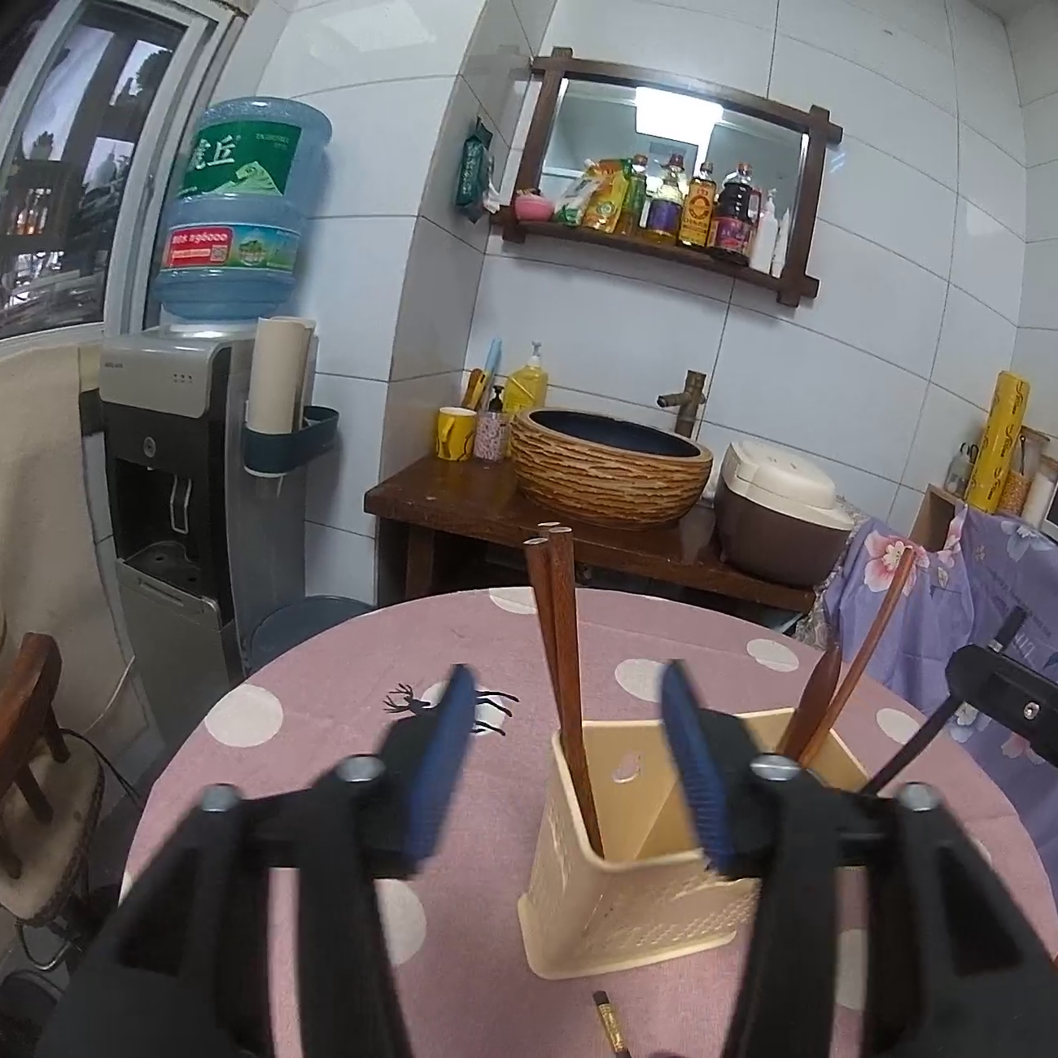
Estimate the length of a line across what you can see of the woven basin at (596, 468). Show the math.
Real size ≈ 34.8 cm
Edge pixels: (510, 448), (701, 493)
Size in the image = √((701 - 510)² + (493 - 448)²) = 196 px
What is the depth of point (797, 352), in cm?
105.1
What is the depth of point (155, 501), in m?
0.654
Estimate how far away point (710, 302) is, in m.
1.034
